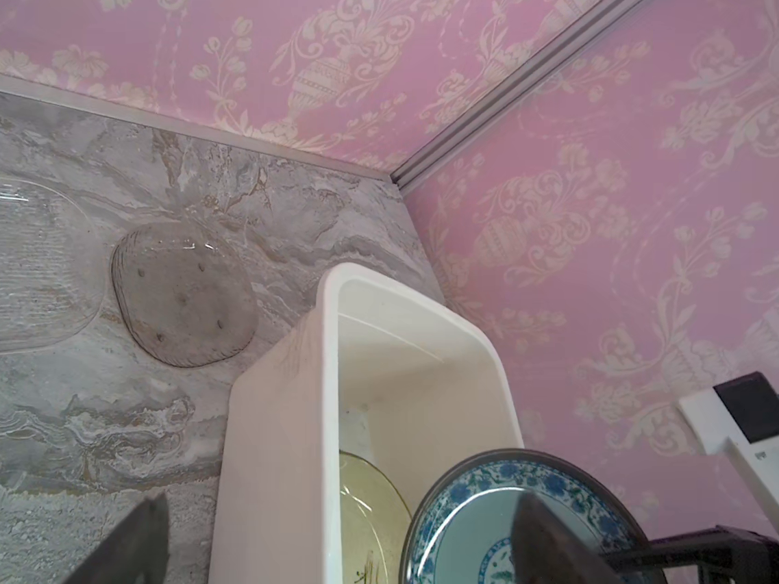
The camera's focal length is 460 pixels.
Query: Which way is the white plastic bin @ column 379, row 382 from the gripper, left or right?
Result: Right, no doubt.
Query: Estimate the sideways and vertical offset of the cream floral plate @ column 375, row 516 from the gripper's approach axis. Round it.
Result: It's 3 cm to the right and 30 cm down.
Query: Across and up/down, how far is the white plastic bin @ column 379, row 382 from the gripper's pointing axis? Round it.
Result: The alignment correction needed for the white plastic bin @ column 379, row 382 in the gripper's own frame is 4 cm to the right and 26 cm down.
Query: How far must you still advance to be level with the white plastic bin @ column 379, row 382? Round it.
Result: Approximately 34 cm.
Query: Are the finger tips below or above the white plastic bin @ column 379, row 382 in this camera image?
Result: In the camera image, the finger tips are below the white plastic bin @ column 379, row 382.
